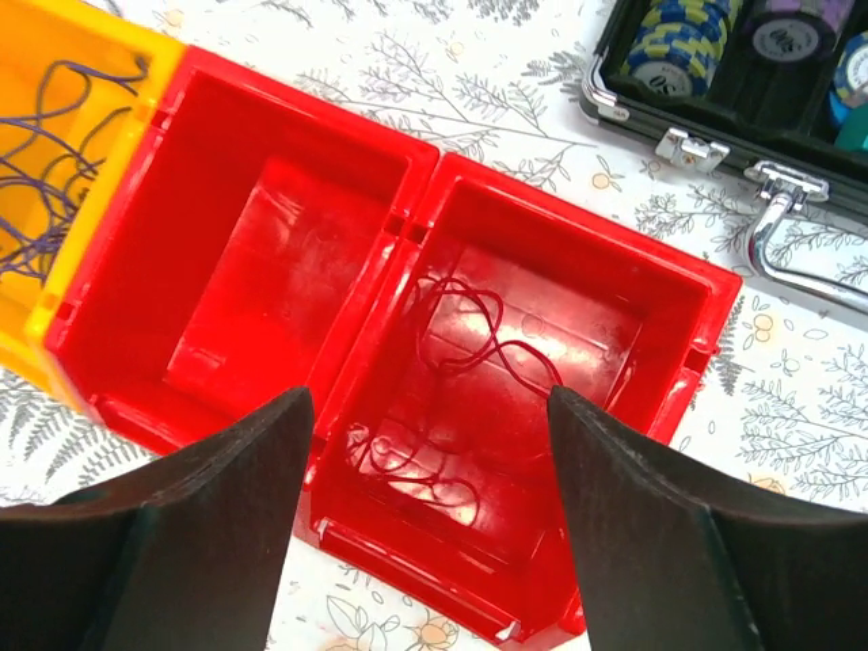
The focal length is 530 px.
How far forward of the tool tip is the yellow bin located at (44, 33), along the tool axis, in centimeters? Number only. 18.7
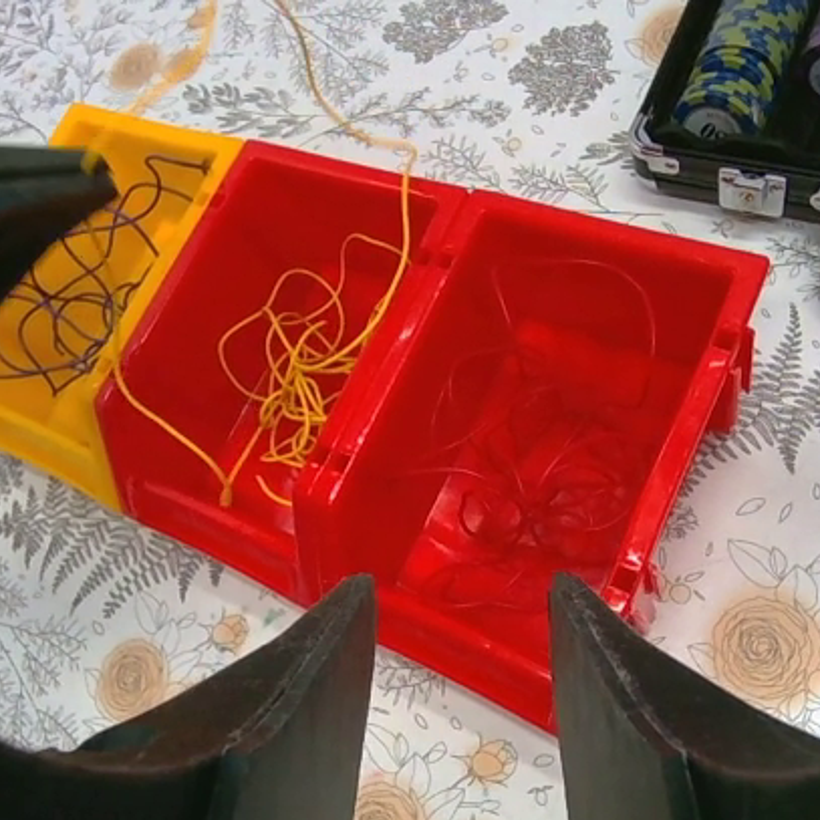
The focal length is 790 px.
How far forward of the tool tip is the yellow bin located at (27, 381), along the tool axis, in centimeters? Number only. 23.2
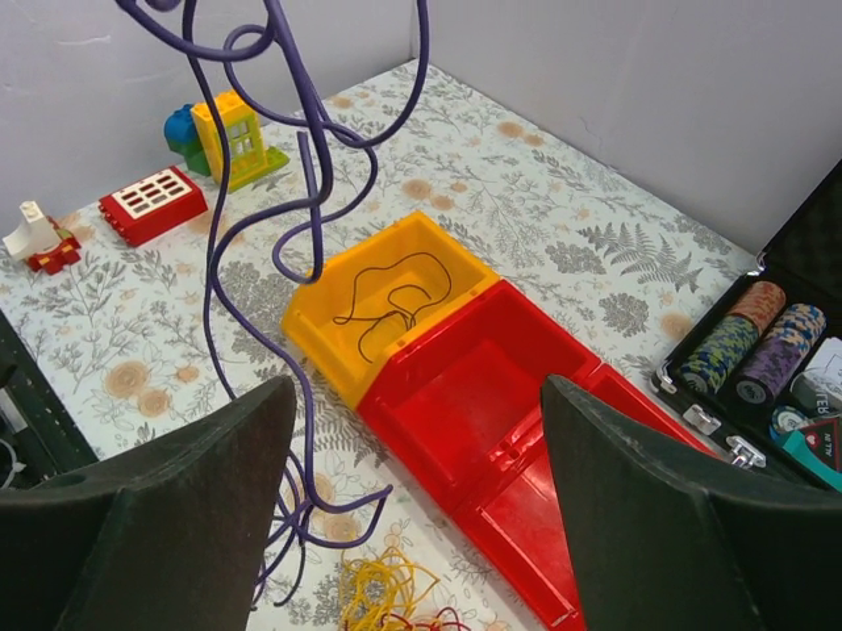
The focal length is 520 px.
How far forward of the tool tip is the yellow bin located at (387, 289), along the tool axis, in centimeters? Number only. 30.6
